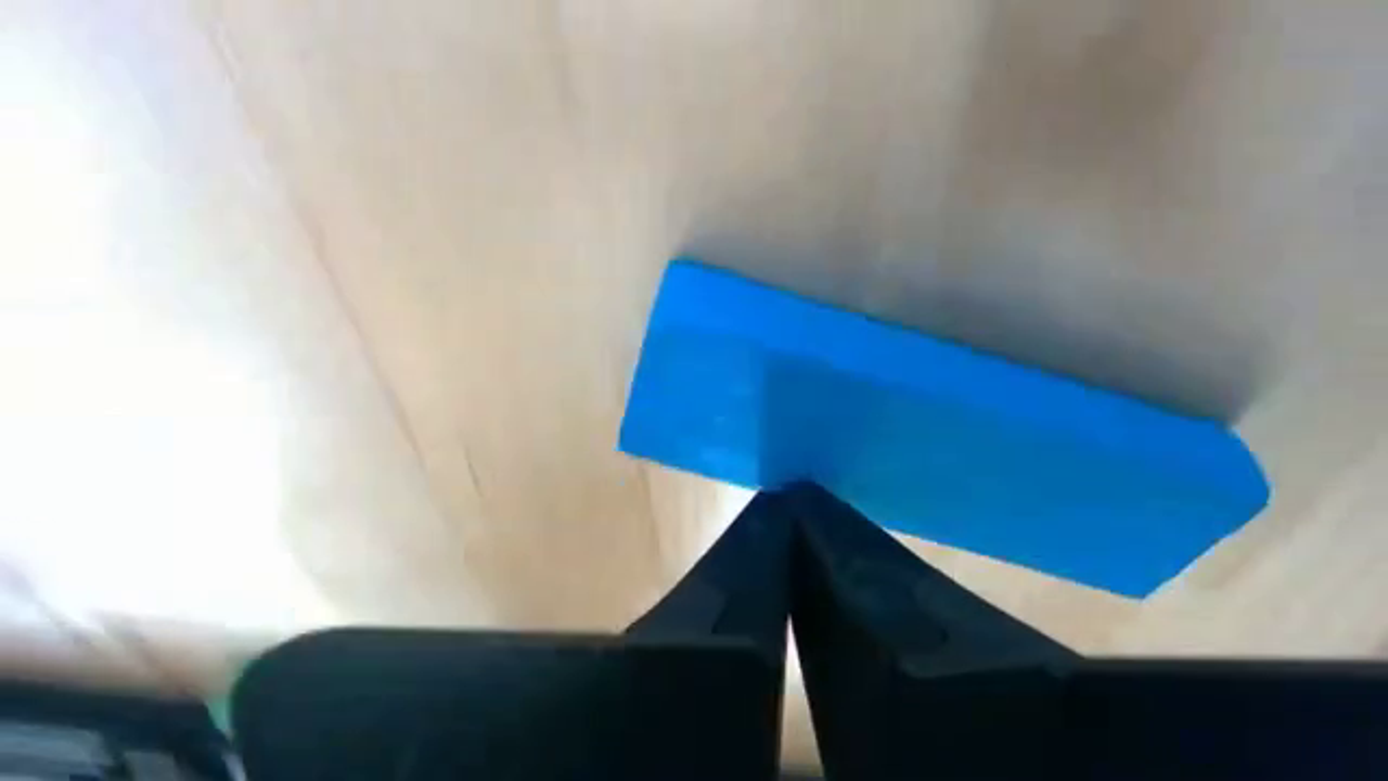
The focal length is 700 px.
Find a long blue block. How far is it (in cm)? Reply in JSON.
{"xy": [933, 445], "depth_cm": 10.1}
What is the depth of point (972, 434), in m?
0.098
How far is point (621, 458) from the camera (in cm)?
13.3
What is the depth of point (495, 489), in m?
0.145
